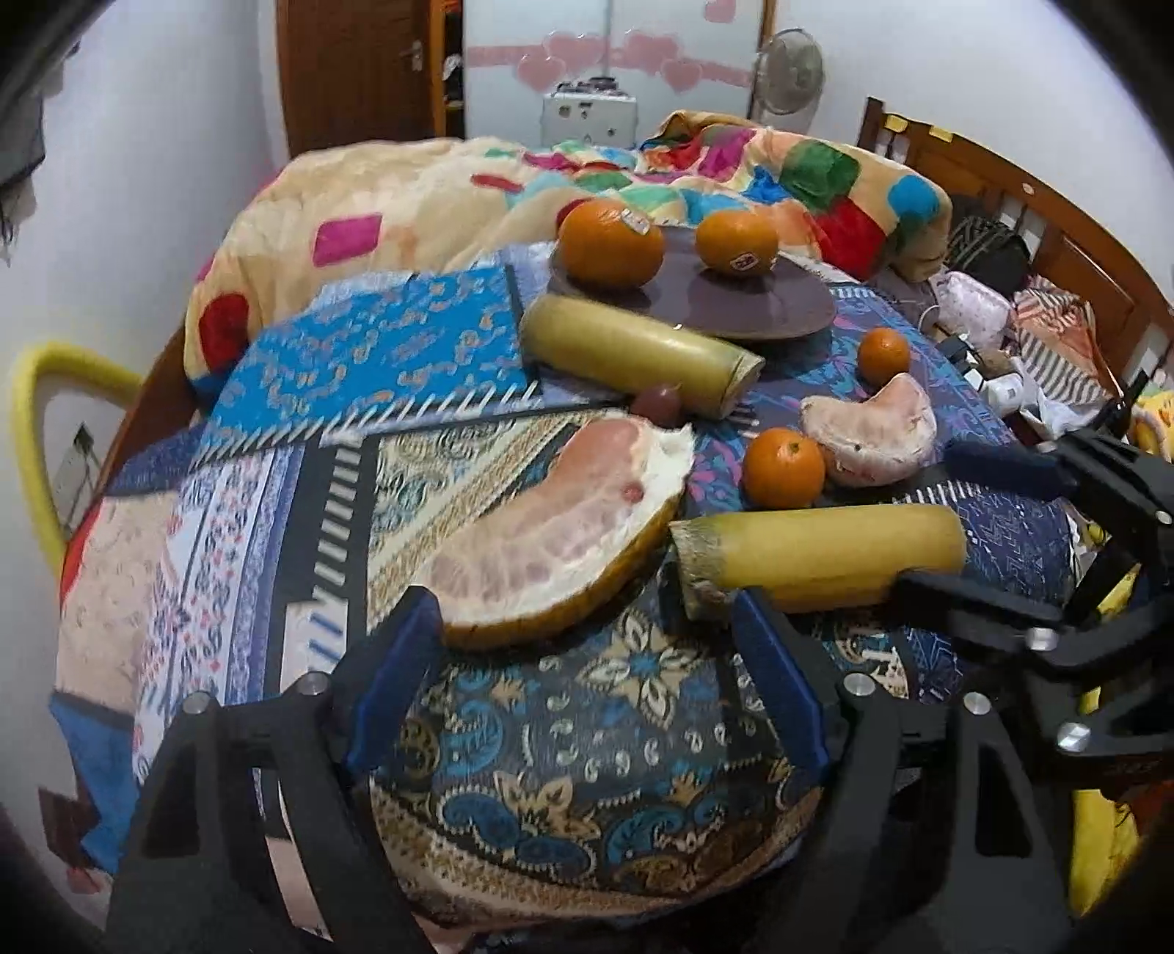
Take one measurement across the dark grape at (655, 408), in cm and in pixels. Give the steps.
Actual size ≈ 2.1 cm
Endpoints: (634, 414), (682, 402)
Size in pixels = √((682 - 634)² + (414 - 402)²) = 49 px
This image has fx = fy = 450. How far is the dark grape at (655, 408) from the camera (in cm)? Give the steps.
Depth = focal length · actual size / size in pixels = 450 · 2.1 / 49 = 19.3 cm
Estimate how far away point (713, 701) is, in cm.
11.8
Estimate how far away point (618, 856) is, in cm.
9.0
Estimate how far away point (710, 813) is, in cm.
9.6
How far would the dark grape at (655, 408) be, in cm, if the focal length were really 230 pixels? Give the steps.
Depth = focal length · actual size / size in pixels = 230 · 2.1 / 49 = 9.9 cm
